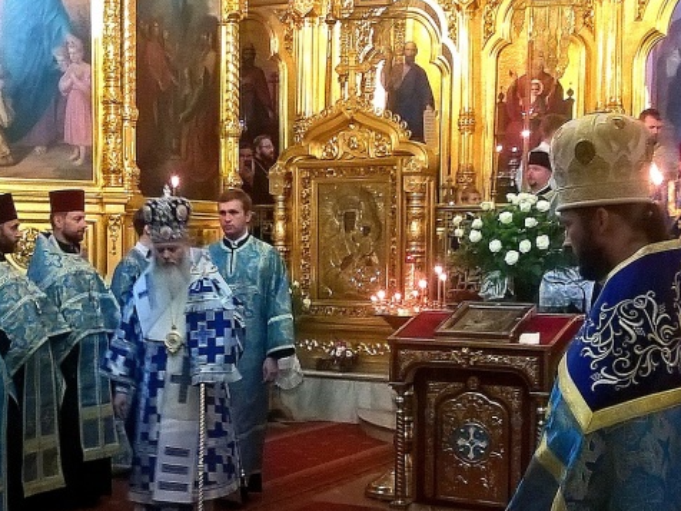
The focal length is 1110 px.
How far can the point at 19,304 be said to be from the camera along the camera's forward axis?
6.61 m

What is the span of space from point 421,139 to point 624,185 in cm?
916

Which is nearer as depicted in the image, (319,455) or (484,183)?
(319,455)

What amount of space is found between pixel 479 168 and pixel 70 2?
4286 mm

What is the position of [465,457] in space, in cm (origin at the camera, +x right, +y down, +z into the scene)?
(69, 112, 613)

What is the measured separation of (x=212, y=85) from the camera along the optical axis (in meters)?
11.8

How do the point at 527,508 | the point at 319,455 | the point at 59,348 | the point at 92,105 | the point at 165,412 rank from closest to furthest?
1. the point at 527,508
2. the point at 165,412
3. the point at 59,348
4. the point at 319,455
5. the point at 92,105

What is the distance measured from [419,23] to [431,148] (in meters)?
1.38

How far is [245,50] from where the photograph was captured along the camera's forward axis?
12721 millimetres

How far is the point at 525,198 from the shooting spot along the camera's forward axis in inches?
273

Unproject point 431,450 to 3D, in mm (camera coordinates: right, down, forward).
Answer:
(512, 1095, 6236)

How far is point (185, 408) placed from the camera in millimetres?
5687

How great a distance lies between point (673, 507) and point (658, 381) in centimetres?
28

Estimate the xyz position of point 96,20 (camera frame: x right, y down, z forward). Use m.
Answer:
(-2.30, -2.21, 10.55)

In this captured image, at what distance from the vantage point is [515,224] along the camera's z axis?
687 cm

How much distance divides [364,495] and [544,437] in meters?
4.82

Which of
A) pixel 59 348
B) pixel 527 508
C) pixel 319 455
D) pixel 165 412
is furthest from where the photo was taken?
pixel 319 455

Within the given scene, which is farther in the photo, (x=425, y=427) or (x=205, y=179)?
(x=205, y=179)

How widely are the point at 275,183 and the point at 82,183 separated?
1.99 metres

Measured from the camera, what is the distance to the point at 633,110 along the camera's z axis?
10.6 meters

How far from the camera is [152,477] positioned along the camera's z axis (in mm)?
5667

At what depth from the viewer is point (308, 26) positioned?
12.2m

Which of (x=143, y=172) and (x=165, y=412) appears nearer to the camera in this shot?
(x=165, y=412)
